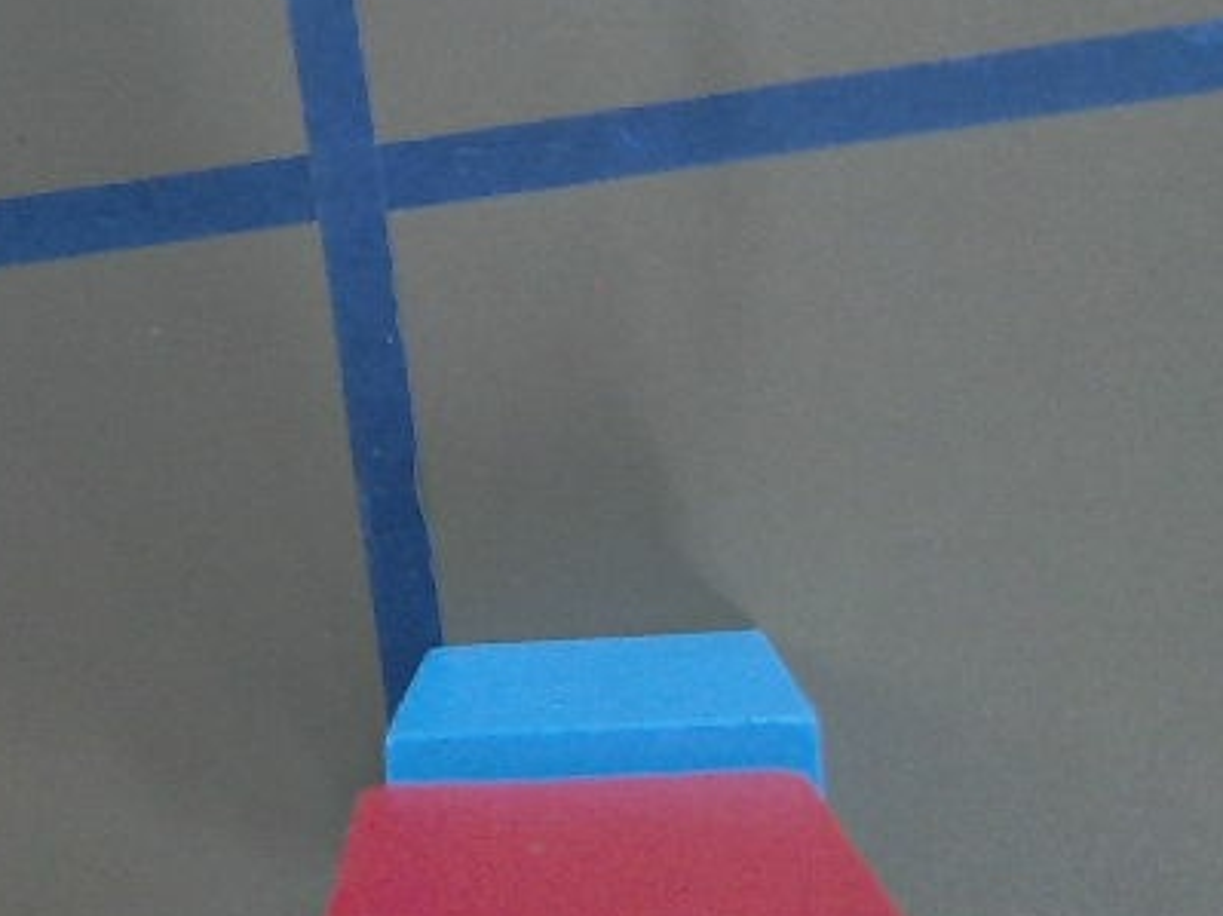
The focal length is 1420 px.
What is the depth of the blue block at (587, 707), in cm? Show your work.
Real span ≈ 5.1 cm
Opposite edges: (403, 705), (814, 711)
Span in pixels = sqrt((814 - 403)^2 + (711 - 705)^2) = 411 px
Depth = focal length * real span / span in pixels = 1420 * 5.1 / 411 = 17.6 cm
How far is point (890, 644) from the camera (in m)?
0.211
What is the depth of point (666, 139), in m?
0.209
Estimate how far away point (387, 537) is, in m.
0.215
